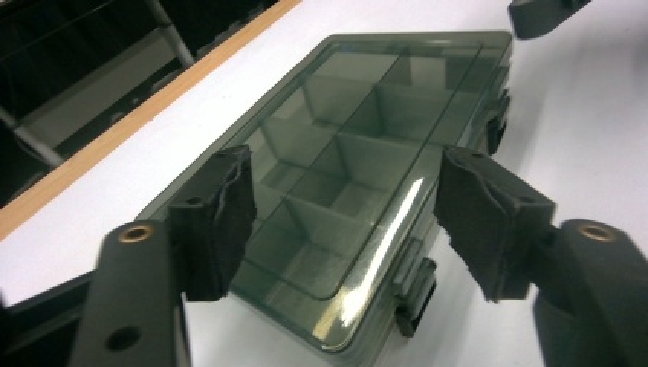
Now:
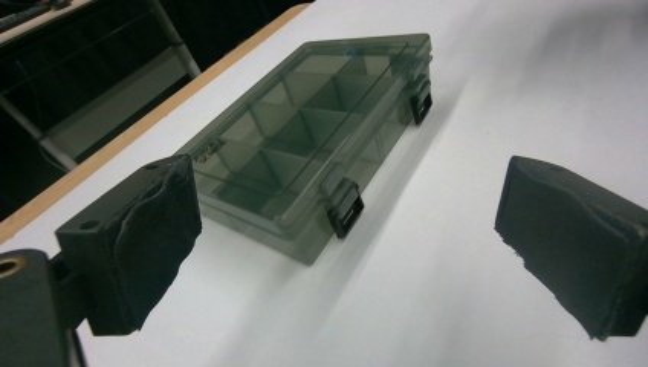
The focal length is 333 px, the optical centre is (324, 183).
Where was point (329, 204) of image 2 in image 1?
[402, 302]
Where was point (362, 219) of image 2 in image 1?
[434, 301]
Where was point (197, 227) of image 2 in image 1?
on the gripper
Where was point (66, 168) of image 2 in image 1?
[47, 160]
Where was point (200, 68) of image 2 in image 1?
[191, 51]
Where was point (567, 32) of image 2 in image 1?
out of view
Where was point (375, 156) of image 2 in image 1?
hidden
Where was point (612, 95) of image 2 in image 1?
out of view
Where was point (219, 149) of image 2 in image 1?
hidden
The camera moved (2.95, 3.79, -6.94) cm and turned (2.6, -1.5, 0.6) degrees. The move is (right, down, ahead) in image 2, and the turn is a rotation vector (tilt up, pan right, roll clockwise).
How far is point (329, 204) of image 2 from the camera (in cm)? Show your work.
Match in image 1: (402, 302)
Lens distortion: small
With the camera's turn undone = (402, 302) rotated by (-2.6, 1.5, -0.6) degrees = (414, 319)
Parallax in y = 319 - 204 = 115 px
Pixels from centre = 319 - 183 = 136 px
Depth = (focal length · move down - pixels from centre · move ahead) / parallax = (333 · 3.79 - 136 · (-6.94)) / 115 = (1262.07 - (-943.84)) / 115 = 2205.91 / 115 = 19.2 cm
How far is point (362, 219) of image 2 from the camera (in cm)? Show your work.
Match in image 1: (434, 301)
Lens distortion: small
With the camera's turn undone = (434, 301) rotated by (-2.6, 1.5, -0.6) degrees = (447, 318)
Parallax in y = 318 - 219 = 99 px
Pixels from centre = 318 - 183 = 135 px
Depth = (focal length · move down - pixels from centre · move ahead) / parallax = (333 · 3.79 - 135 · (-6.94)) / 99 = (1262.07 - (-936.9)) / 99 = 2198.97 / 99 = 22.2 cm
